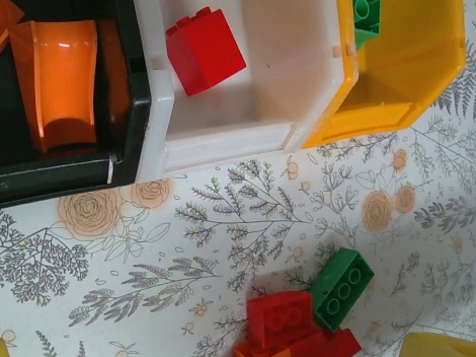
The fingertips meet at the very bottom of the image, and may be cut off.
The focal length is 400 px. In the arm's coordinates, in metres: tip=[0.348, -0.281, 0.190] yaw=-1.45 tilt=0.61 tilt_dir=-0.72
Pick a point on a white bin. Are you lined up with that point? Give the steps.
White bin: at (234, 132)
Spot straight below the gripper: (74, 251)
Offset right in the image ≈ 0.088 m
Offset up in the image ≈ 0.072 m
Image right, in the arm's axes = (cos(yaw), sin(yaw)) = (cos(-1.45), sin(-1.45)) = (0.121, -0.993)
Image up, in the arm's axes = (-sin(yaw), cos(yaw)) = (0.993, 0.121)
Move = offset right × image right + offset up × image up = 0.088 × (0.121, -0.993) + 0.072 × (0.993, 0.121) = (0.082, -0.079) m
Target = tip + move = (0.348, -0.281) + (0.082, -0.079) = (0.430, -0.360) m
Length of the move = √(0.082² + (-0.079)²) = 0.114 m
Lined up (within 0.02 m)? 0.114 ≥ 0.02, so no
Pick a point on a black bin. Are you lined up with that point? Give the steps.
Black bin: at (12, 182)
Spot straight below the gripper: (74, 251)
Offset right in the image ≈ -0.035 m
Offset up in the image ≈ 0.044 m
Image right, in the arm's axes = (cos(yaw), sin(yaw)) = (cos(-1.45), sin(-1.45)) = (0.121, -0.993)
Image up, in the arm's axes = (-sin(yaw), cos(yaw)) = (0.993, 0.121)
Move = offset right × image right + offset up × image up = -0.035 × (0.121, -0.993) + 0.044 × (0.993, 0.121) = (0.039, 0.040) m
Target = tip + move = (0.348, -0.281) + (0.039, 0.040) = (0.387, -0.241) m
Length of the move = √(0.039² + 0.040²) = 0.056 m
Lined up (within 0.02 m)? 0.056 ≥ 0.02, so no
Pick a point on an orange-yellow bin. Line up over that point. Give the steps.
Orange-yellow bin: at (396, 97)
Spot straight below the gripper: (74, 251)
Offset right in the image ≈ 0.251 m
Offset up in the image ≈ 0.109 m
Image right, in the arm's axes = (cos(yaw), sin(yaw)) = (cos(-1.45), sin(-1.45)) = (0.121, -0.993)
Image up, in the arm's axes = (-sin(yaw), cos(yaw)) = (0.993, 0.121)
Move = offset right × image right + offset up × image up = 0.251 × (0.121, -0.993) + 0.109 × (0.993, 0.121) = (0.139, -0.236) m
Target = tip + move = (0.348, -0.281) + (0.139, -0.236) = (0.487, -0.517) m
Length of the move = √(0.139² + (-0.236)²) = 0.274 m
Lined up to begin with (within 0.02 m)? 0.274 ≥ 0.02, so no
